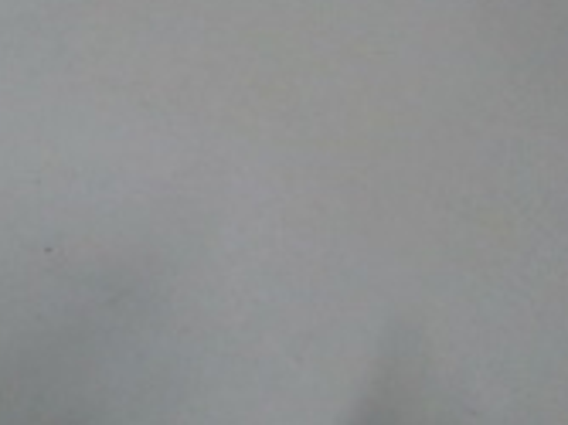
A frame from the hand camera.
Input: How far away does the point at [137, 246] sit from the point where this was shot?
Output: About 153 mm.
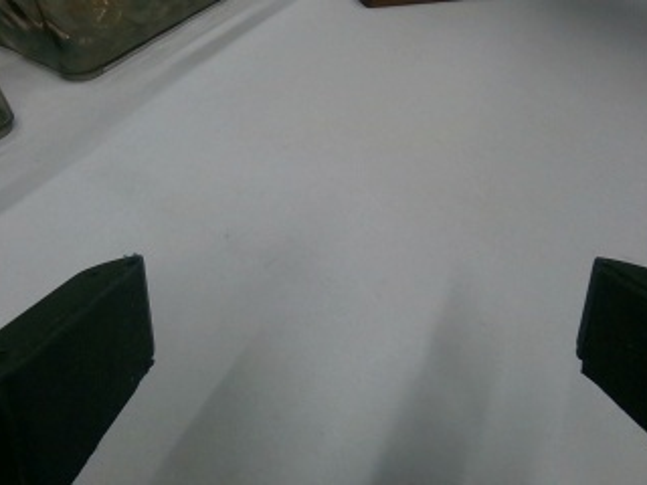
Input: How far away does the point at [280, 21] sit from the point where this was shot?
Output: About 247 mm.
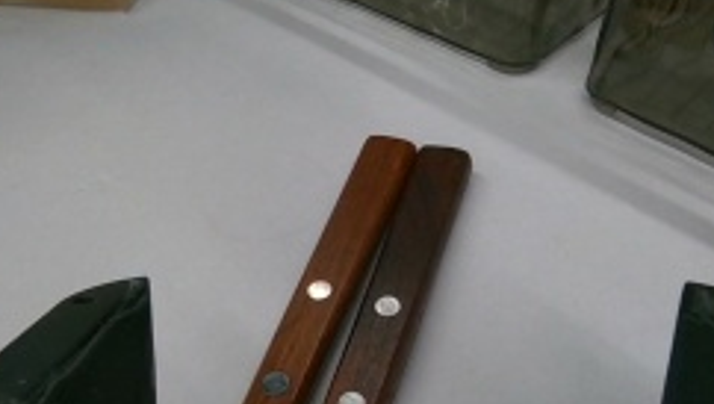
Input: How far away does the point at [387, 10] sit from the point where this was shot?
Output: About 256 mm.
